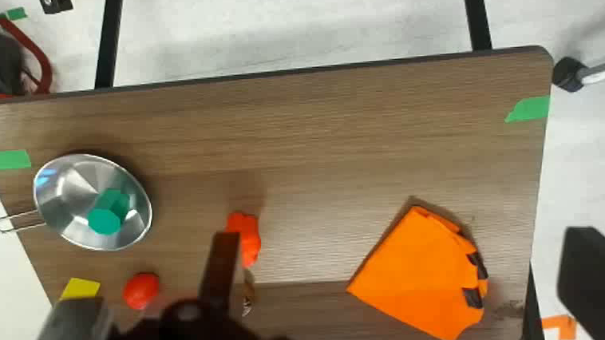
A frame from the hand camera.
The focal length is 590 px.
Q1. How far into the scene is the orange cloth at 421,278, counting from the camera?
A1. Around 726 millimeters

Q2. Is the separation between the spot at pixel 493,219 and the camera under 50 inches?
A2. Yes

